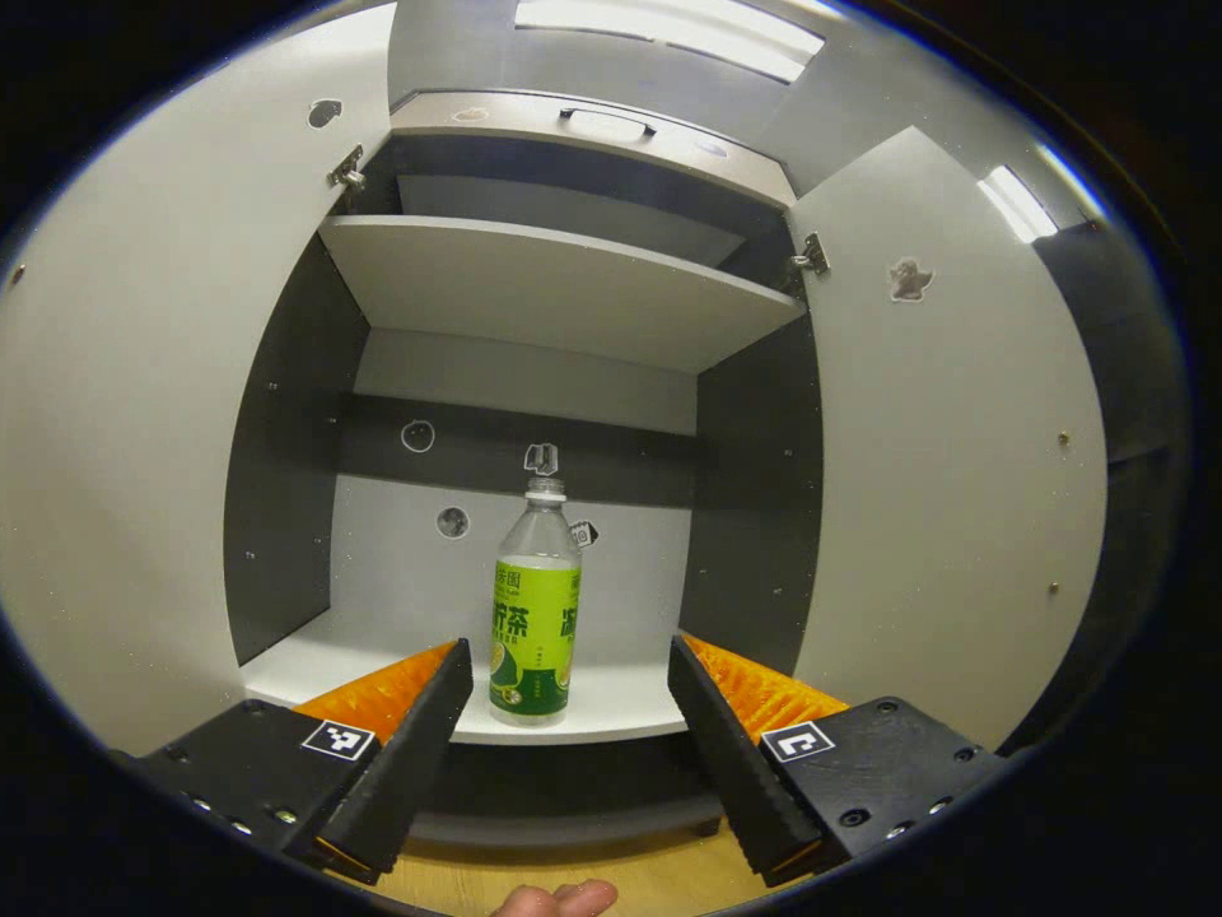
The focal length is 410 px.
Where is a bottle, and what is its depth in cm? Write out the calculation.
Pixel: (535, 599)
Endpoints: (494, 598), (578, 604)
Apparent size = √((578 - 494)² + (604 - 598)²) = 84 px
Real size ≈ 5.5 cm
Distance = focal length × real size / apparent size = 410 × 5.5 / 84 = 26.8 cm
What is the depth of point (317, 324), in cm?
31.0
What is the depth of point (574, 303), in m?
0.402
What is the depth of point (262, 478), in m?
0.253
